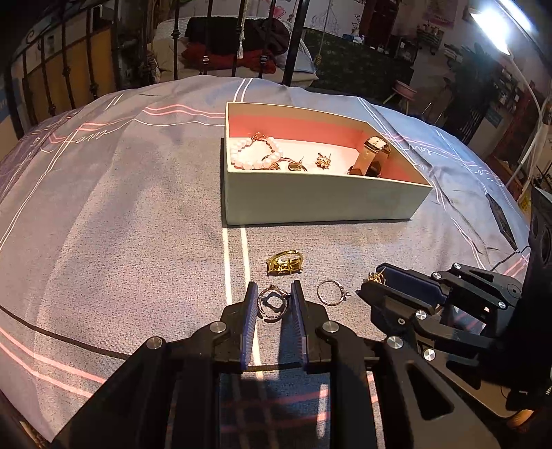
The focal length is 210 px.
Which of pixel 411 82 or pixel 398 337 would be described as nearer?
pixel 398 337

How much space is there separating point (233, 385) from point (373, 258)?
141 mm

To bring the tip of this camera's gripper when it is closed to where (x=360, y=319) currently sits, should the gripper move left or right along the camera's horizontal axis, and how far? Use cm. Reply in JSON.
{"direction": "right", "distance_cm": 5.8}

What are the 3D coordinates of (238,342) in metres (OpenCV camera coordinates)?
(-0.014, 0.043, 0.074)

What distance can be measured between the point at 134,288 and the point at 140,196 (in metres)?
0.090

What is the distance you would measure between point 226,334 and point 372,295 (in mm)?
101

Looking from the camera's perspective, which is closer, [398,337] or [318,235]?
[398,337]

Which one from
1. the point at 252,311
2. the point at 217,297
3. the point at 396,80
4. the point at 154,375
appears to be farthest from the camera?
the point at 396,80

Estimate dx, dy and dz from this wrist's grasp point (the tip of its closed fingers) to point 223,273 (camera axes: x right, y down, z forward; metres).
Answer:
(-0.034, -0.008, 0.005)

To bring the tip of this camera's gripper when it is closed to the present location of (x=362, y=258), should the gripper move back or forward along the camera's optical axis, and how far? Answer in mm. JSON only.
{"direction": "forward", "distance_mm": 31}

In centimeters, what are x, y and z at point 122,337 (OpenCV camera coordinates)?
(-9.1, 6.2, 9.0)

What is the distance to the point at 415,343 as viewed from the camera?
83 mm

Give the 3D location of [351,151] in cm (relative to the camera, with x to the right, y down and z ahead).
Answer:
(11.3, -12.2, 28.5)

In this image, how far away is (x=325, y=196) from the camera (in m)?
0.154

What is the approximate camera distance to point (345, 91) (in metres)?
2.116

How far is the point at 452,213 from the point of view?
9.68 inches

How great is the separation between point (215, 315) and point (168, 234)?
7.1cm

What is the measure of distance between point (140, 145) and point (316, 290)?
0.811 ft

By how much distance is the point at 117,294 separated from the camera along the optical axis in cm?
10.6

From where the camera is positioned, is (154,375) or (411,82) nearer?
(154,375)

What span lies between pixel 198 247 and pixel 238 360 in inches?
3.77

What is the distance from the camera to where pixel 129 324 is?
0.318ft

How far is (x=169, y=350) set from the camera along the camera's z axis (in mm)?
65

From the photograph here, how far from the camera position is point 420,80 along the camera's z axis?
6.395ft

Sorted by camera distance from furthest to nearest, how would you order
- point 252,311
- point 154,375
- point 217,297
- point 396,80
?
1. point 396,80
2. point 217,297
3. point 252,311
4. point 154,375

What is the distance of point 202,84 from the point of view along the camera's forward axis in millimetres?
342

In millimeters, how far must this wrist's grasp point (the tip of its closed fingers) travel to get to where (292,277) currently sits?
17
